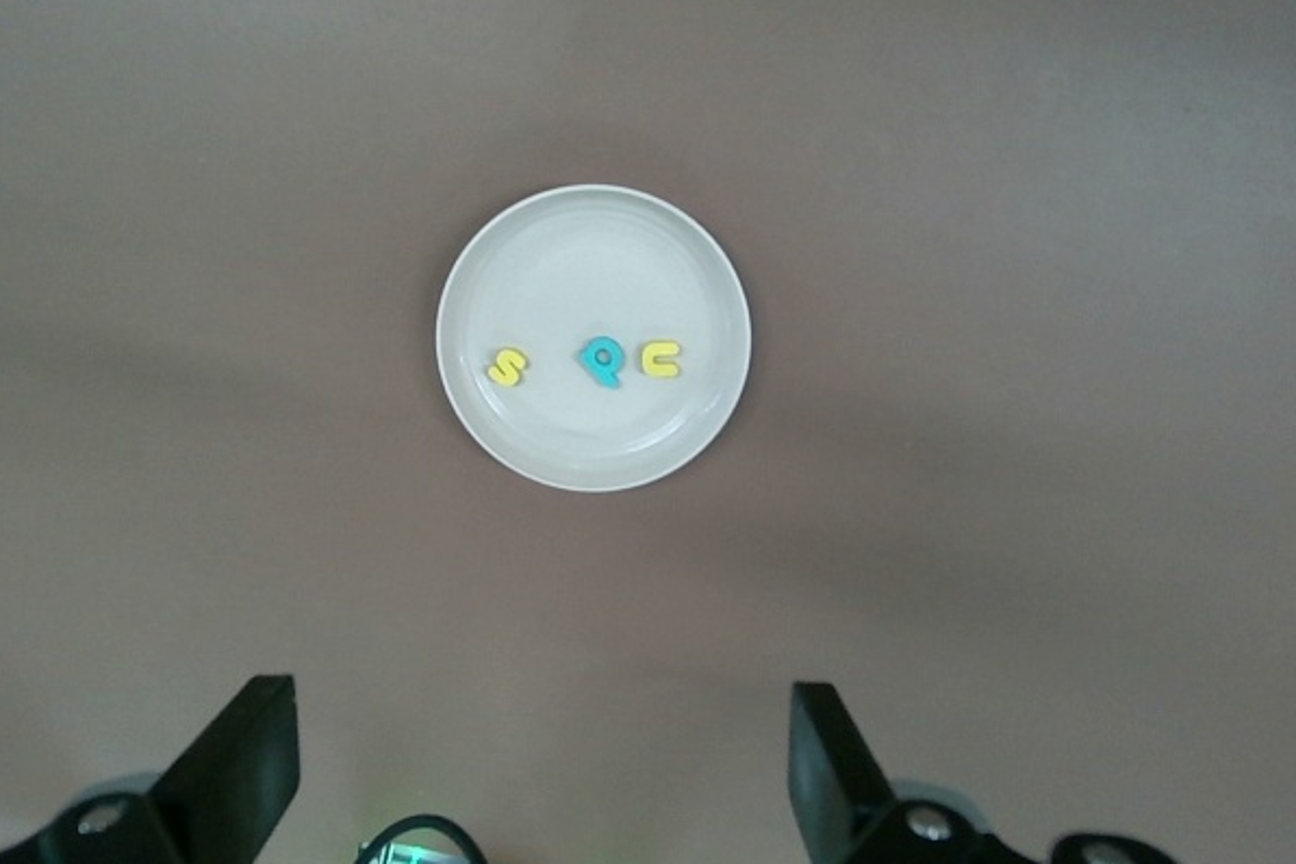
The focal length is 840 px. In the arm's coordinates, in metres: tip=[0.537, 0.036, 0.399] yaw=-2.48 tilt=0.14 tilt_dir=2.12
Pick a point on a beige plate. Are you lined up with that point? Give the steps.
Beige plate: pixel (595, 335)
Where the gripper would land: (592, 331)
Offset right in the image ~ 0.002 m
Offset up in the image ~ -0.003 m
Image right, in the arm's axes = (cos(yaw), sin(yaw)) = (cos(-2.48), sin(-2.48)) = (-0.789, -0.614)
Image up, in the arm's axes = (-sin(yaw), cos(yaw)) = (0.614, -0.789)
Move = offset right * image right + offset up * image up = 0.002 * (-0.789, -0.614) + (-0.003) * (0.614, -0.789) = (-0.003, 0.001) m
Target = tip + move = (0.537, 0.036) + (-0.003, 0.001) = (0.534, 0.037) m
Length of the move = sqrt((-0.003)**2 + 0.001**2) = 0.003 m
Lined up (within 0.02 m)? 0.003 < 0.02, so yes
